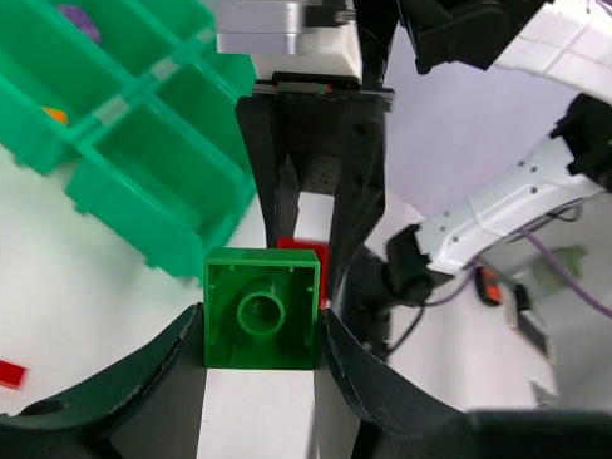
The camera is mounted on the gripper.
nearest to cam (point (230, 144)|point (442, 458)):
point (442, 458)
point (433, 36) ↔ point (230, 144) distance (mm):
406
point (442, 458) to point (493, 240) straight line (mm):
568
point (493, 240) distance to camera (mm):
570
depth at point (13, 24) (mm):
499
closer to camera (point (485, 326) vs point (433, 36)):
point (433, 36)
3D distance between point (344, 427) and point (485, 326) (mm):
960
